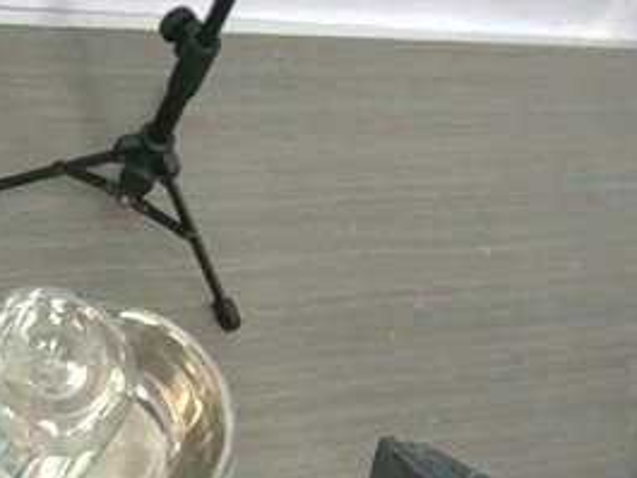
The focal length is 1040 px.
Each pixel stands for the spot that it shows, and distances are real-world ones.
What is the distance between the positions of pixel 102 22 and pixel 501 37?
0.36 meters

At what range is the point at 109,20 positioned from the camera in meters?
0.78

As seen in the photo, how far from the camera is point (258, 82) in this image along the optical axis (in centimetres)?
81.2

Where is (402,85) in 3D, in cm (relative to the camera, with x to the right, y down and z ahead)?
(6.2, -12.2, 87.9)

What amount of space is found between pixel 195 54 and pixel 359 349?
0.24 metres

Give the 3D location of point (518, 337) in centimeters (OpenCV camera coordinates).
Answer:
(13.6, 7.1, 78.1)

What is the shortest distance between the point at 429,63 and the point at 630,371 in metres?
0.29

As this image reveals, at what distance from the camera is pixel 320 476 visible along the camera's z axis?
0.65 m

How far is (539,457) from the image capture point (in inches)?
28.71

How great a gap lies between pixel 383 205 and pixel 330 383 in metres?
0.16

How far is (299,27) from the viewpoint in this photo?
0.87 meters

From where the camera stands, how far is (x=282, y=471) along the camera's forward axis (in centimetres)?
63.7

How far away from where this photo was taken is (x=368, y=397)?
0.69 metres

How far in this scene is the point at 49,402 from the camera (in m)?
0.35

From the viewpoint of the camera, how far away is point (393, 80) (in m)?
0.88

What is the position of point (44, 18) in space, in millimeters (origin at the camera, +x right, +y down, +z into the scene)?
(-201, -164, 756)
